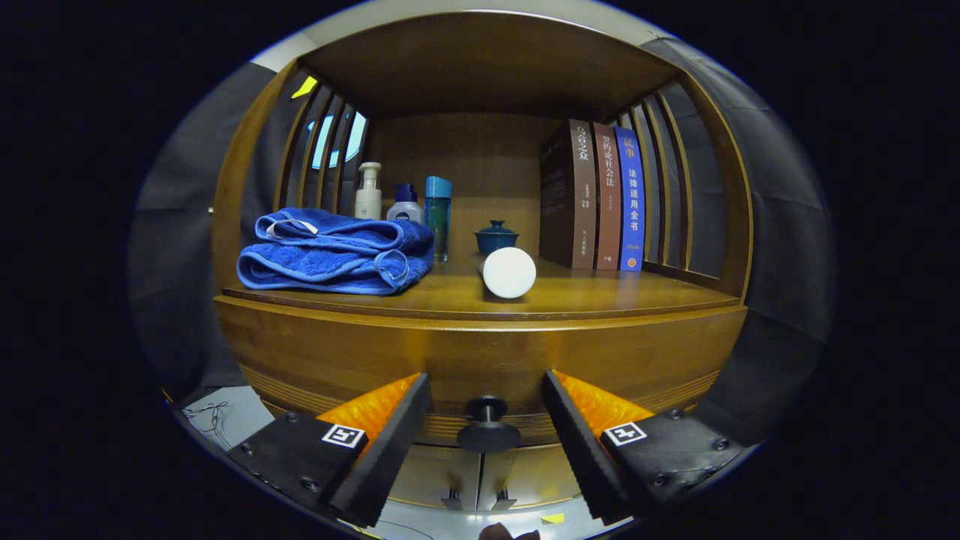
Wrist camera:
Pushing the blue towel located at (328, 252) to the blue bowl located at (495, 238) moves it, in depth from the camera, farther
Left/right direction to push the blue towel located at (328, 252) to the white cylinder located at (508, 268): right.
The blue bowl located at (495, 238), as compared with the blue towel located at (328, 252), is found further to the right in the image.
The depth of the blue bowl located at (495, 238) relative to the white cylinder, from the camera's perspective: farther.
